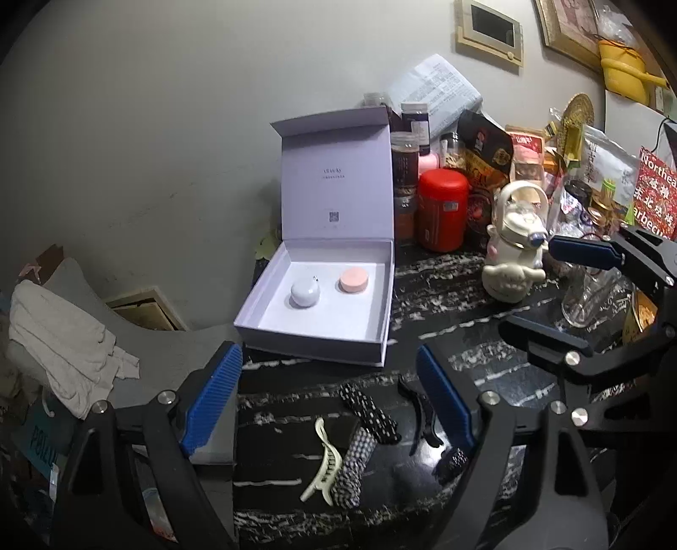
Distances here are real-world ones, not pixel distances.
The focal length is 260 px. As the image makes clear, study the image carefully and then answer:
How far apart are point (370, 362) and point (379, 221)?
25.5 centimetres

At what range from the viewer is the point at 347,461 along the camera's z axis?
224 millimetres

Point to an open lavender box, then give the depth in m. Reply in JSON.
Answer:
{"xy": [322, 343], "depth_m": 0.345}

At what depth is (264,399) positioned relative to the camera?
0.335 meters

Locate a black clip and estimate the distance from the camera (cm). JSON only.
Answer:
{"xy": [419, 415], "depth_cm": 28.0}

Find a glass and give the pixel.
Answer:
[593, 296]

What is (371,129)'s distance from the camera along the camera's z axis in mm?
446

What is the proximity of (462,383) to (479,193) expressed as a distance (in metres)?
0.486

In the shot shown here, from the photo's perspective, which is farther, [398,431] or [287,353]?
[287,353]

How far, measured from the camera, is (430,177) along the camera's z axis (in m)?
0.450

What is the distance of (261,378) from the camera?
363 millimetres

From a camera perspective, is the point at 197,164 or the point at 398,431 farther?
the point at 197,164

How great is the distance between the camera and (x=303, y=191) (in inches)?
19.86

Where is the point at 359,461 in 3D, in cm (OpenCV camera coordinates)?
(3.2, 20.5, 22.4)

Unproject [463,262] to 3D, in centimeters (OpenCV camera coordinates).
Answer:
(27.1, -1.6, 47.8)

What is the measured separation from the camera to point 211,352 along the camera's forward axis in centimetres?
77.2

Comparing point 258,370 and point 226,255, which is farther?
point 226,255

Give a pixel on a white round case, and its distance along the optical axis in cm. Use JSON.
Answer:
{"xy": [305, 293], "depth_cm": 44.0}

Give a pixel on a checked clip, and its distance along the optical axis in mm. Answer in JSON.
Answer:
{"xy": [353, 470], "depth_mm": 215}

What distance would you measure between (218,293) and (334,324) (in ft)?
1.835

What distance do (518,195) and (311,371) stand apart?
0.571 meters

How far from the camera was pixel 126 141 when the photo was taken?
0.474 m

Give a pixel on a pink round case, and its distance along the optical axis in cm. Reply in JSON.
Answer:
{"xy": [354, 280], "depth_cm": 46.0}
